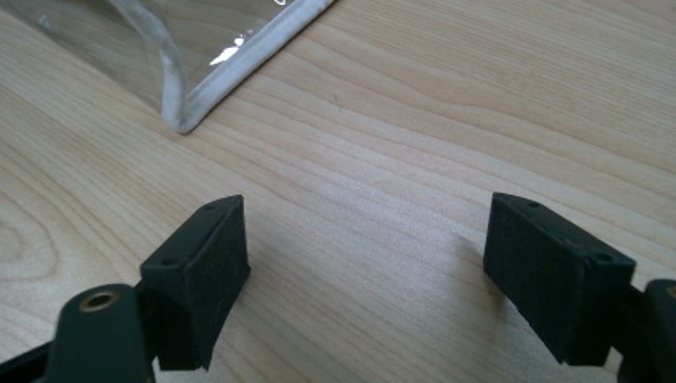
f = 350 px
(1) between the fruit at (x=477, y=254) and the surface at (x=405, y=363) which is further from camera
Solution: fruit not found
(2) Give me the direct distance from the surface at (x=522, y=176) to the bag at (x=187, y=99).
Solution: 4.9 inches
